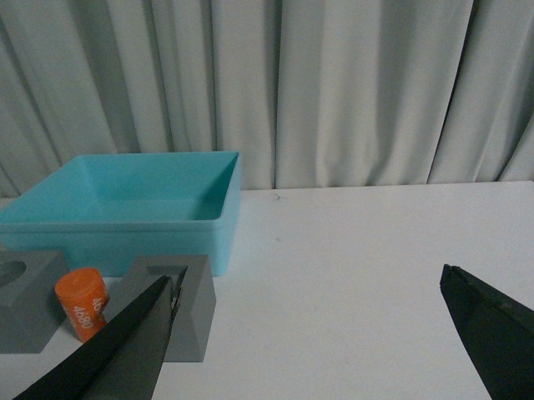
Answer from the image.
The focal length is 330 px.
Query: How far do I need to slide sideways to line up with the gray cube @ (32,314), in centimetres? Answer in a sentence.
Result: The left/right displacement of the gray cube @ (32,314) relative to the tool tip is 27 cm to the left.
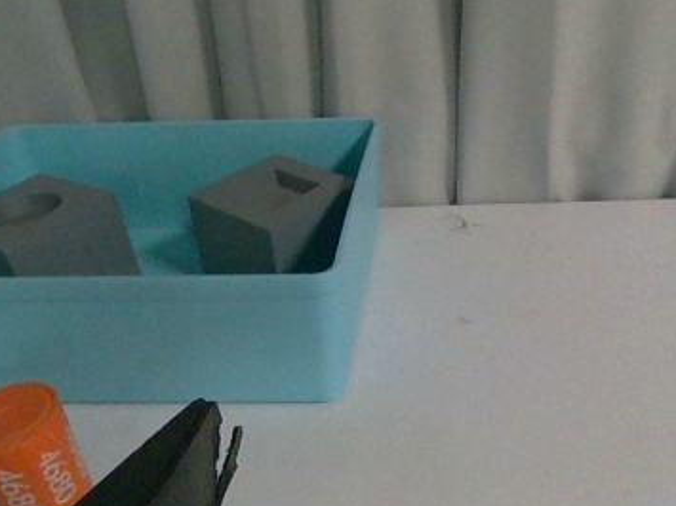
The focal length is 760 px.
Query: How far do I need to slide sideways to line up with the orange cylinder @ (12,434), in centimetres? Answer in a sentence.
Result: The left/right displacement of the orange cylinder @ (12,434) relative to the tool tip is 21 cm to the left.
